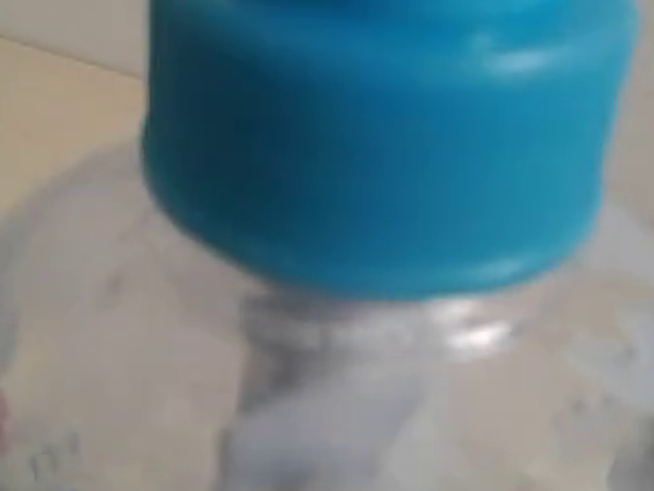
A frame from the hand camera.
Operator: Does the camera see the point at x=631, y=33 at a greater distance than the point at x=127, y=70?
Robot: nope
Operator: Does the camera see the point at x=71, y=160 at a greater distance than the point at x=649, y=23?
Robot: yep
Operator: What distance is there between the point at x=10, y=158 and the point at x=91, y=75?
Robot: About 7.8 centimeters.
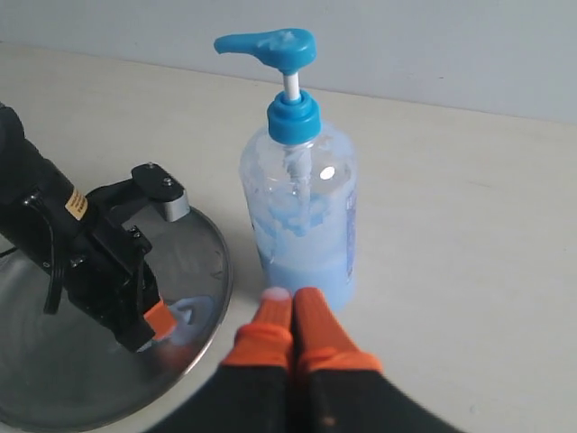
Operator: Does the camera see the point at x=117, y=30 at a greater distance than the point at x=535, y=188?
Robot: yep
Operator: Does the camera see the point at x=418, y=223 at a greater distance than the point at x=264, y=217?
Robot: yep
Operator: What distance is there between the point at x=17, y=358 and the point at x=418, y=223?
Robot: About 40.1 centimeters.
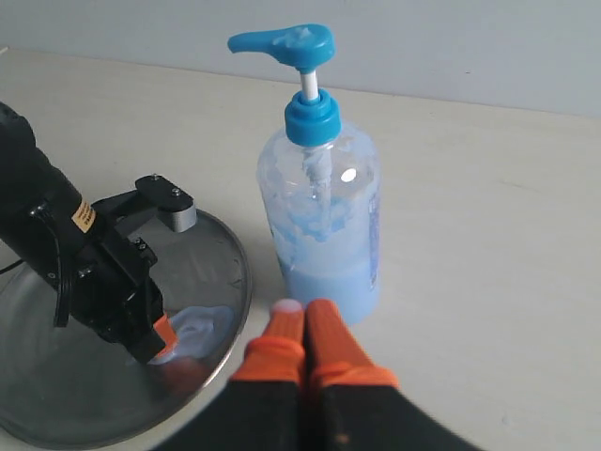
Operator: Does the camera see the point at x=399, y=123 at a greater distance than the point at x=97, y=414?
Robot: yep
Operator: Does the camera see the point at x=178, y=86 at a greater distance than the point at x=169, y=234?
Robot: yep
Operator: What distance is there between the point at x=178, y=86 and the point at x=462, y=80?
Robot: About 39.9 centimeters.
